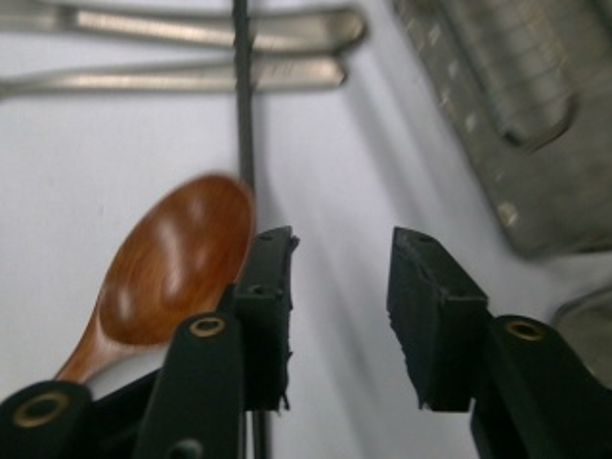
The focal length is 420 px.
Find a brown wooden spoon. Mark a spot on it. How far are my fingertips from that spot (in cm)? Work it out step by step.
Where the fingertips would meet: pixel (332, 253), depth ≈ 11.2 cm
Brown wooden spoon: pixel (180, 255), depth ≈ 12.8 cm
Forward = object depth - fingertip depth = 12.8 - 11.2 = 1.6 cm
Right of the fingertips ≈ -4.5 cm
Down from the fingertips ≈ 0.1 cm
Total distance = sqrt(forward^2 + right^2 + down^2) = sqrt(1.6^2 + (-4.5)^2 + 0.1^2) = 4.8 cm
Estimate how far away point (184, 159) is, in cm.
15.1
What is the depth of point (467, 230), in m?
0.146
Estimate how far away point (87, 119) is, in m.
0.153
